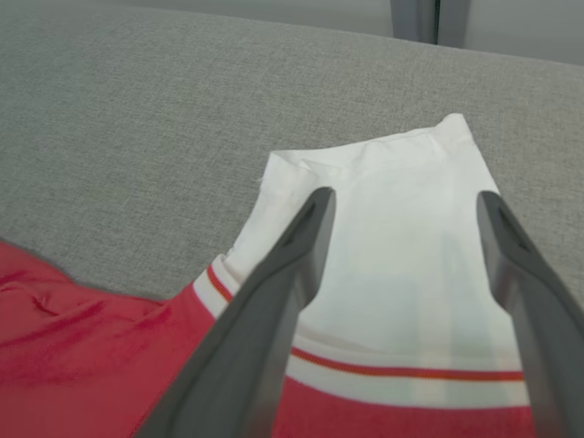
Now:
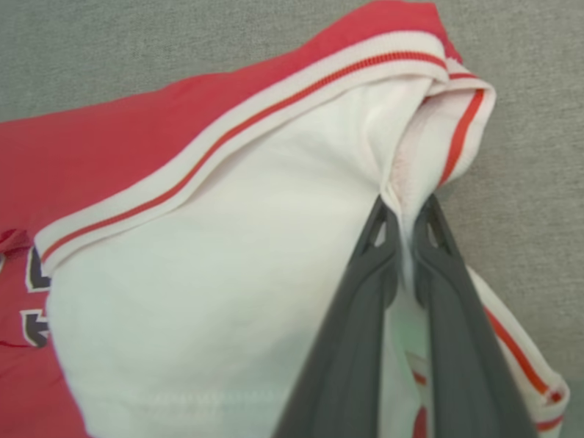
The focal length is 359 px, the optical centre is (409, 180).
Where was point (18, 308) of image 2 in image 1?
out of view
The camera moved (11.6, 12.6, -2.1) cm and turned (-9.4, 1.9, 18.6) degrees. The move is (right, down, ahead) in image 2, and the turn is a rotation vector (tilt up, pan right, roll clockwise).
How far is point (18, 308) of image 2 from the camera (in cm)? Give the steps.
In image 1: out of view, so can't triangulate
Depth by eye: about 14.2 cm
